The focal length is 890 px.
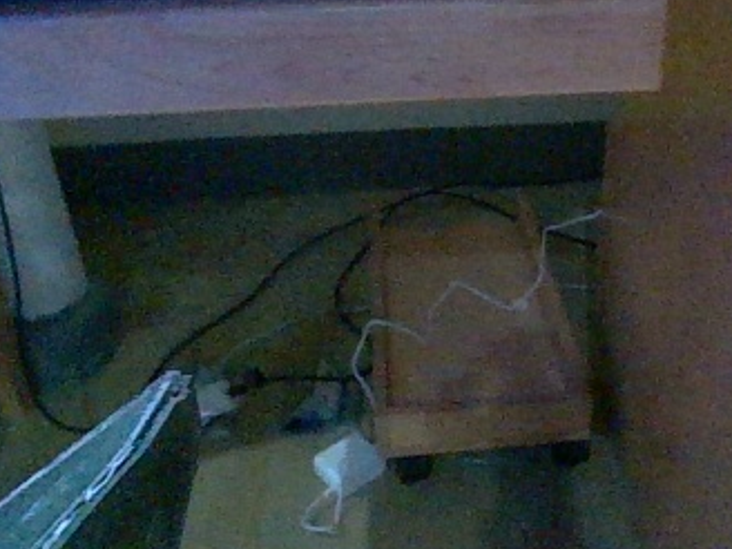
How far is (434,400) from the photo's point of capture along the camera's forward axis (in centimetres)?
102.1

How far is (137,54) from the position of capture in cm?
37.2

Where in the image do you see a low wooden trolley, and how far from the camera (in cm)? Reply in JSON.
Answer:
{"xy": [469, 358], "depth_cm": 107.3}

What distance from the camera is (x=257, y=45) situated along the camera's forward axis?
36.9cm

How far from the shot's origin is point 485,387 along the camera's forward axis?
3.386 ft

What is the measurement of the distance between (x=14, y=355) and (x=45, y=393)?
0.065 metres

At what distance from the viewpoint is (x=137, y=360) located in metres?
1.277

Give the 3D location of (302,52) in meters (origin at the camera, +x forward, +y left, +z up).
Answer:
(0.370, 0.026, 0.092)

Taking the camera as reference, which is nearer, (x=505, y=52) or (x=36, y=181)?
(x=505, y=52)

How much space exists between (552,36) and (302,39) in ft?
0.343

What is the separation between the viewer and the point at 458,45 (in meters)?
0.366

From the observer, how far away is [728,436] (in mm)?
621

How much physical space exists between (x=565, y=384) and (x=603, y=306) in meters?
0.110

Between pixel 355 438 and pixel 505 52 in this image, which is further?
pixel 355 438

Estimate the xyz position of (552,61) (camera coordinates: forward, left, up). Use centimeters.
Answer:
(36.9, -7.9, 9.1)

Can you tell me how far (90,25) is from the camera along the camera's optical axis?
0.365 metres

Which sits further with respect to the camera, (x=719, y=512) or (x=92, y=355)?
(x=92, y=355)

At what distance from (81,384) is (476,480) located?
0.551 metres
